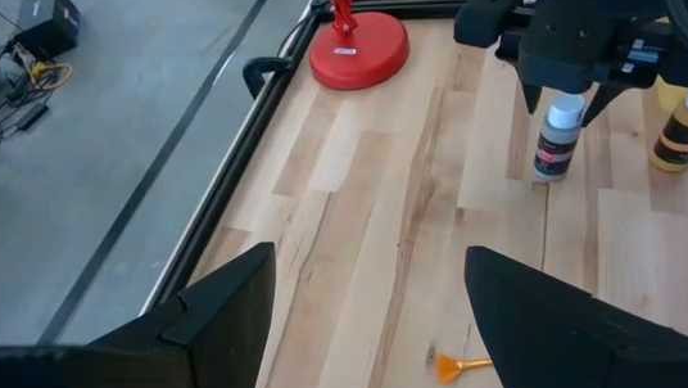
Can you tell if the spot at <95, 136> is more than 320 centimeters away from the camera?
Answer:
nope
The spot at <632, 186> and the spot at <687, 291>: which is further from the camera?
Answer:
the spot at <632, 186>
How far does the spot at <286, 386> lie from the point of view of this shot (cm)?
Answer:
38.2 centimeters
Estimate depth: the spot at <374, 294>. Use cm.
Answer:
41.1 centimeters
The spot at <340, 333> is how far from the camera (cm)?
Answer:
39.8 centimeters
